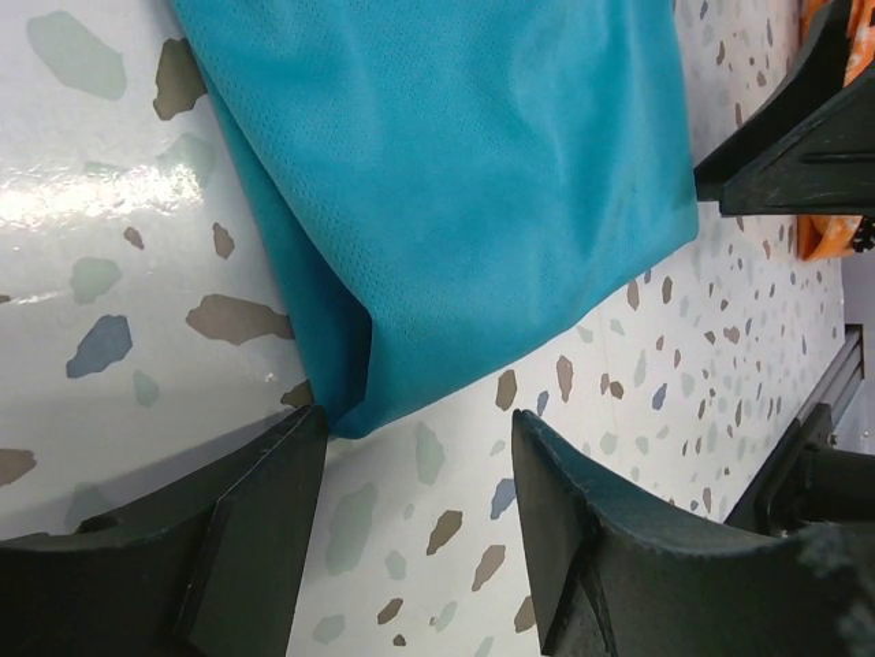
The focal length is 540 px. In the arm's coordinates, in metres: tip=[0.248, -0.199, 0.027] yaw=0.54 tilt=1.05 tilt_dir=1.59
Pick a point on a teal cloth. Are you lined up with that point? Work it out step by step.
Teal cloth: pixel (462, 170)
Where the gripper would land, going straight down: (407, 419)
Offset right in the picture ≈ 0.021 m
Offset up in the picture ≈ 0.076 m
Picture right, in the arm's axes = (cos(yaw), sin(yaw)) = (cos(0.54), sin(0.54)) = (0.858, 0.514)
Picture up, in the arm's axes = (-sin(yaw), cos(yaw)) = (-0.514, 0.858)
Move = offset right × picture right + offset up × picture up = 0.021 × (0.858, 0.514) + 0.076 × (-0.514, 0.858) = (-0.021, 0.076) m
Target = tip + move = (0.248, -0.199) + (-0.021, 0.076) = (0.227, -0.123) m
Distance to move = √((-0.021)² + 0.076²) = 0.079 m
Lined up (within 0.02 m)? 0.079 ≥ 0.02, so no
